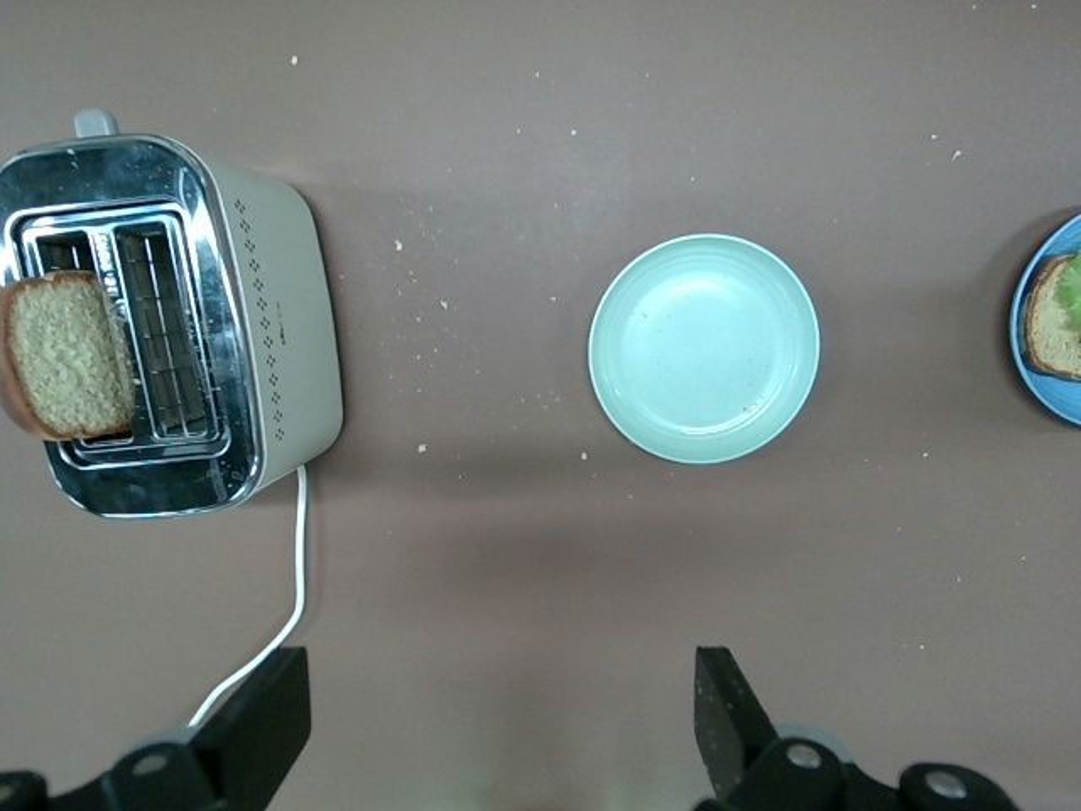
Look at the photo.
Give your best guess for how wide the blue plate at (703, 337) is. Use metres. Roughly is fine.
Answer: Around 0.20 m, I'd say.
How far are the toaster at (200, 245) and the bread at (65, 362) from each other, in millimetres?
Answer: roughly 111 mm
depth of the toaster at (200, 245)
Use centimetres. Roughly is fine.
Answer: 41 cm or so.
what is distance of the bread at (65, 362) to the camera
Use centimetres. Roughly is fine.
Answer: It's 41 cm away.
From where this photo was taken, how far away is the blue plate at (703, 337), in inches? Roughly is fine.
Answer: I'd estimate 23 in.
